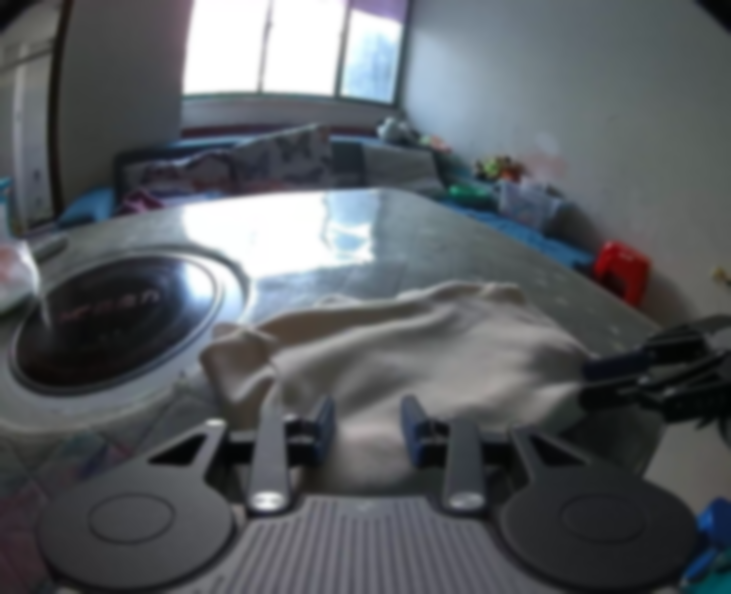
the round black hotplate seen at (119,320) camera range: 24.5 centimetres
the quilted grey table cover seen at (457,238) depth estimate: 50.6 centimetres
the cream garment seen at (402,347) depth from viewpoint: 21.7 centimetres
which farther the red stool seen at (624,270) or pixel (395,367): The red stool seen at (624,270)
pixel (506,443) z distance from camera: 9.1 centimetres
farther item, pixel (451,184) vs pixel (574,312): Pixel (451,184)
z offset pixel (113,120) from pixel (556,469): 117.7 centimetres
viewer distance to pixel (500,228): 180.7 centimetres
